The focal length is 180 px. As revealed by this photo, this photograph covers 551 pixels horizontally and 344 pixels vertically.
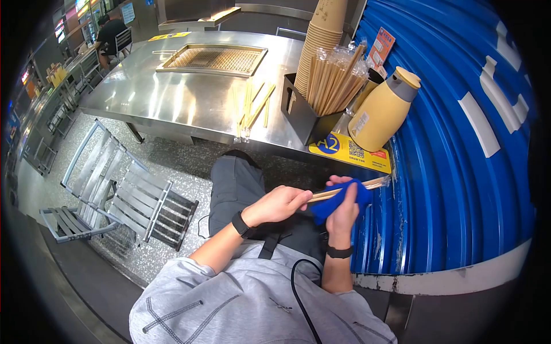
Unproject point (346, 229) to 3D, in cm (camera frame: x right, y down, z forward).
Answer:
(16.0, 14.2, 33.9)

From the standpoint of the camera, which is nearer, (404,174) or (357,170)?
(404,174)

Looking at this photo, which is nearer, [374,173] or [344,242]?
[344,242]

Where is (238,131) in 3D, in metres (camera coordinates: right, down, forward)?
(-0.098, -0.093, 0.499)

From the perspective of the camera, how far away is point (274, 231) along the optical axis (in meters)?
0.52

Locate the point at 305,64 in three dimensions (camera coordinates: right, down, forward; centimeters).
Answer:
(7.7, -23.1, 36.2)

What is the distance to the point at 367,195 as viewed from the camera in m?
0.34

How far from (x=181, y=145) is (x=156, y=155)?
23.6 centimetres

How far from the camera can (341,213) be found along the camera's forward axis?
1.107 ft

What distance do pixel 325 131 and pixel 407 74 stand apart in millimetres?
300

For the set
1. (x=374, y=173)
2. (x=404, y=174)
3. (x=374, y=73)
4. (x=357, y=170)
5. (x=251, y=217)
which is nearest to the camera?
(x=251, y=217)

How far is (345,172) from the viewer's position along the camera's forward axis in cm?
92.3

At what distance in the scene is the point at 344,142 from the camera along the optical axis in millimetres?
530

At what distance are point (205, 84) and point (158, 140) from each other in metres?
0.97

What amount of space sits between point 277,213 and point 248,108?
34.2 cm

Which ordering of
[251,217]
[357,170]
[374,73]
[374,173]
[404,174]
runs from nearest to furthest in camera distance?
[251,217], [404,174], [374,73], [374,173], [357,170]

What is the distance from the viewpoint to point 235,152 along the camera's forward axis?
64.0 centimetres

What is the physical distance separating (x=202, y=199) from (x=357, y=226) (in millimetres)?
914

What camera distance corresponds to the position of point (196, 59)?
0.72 m

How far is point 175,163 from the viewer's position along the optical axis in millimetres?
1178

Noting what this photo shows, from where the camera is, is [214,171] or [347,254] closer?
[347,254]

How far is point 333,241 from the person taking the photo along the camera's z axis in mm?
356

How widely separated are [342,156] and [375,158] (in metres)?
0.13
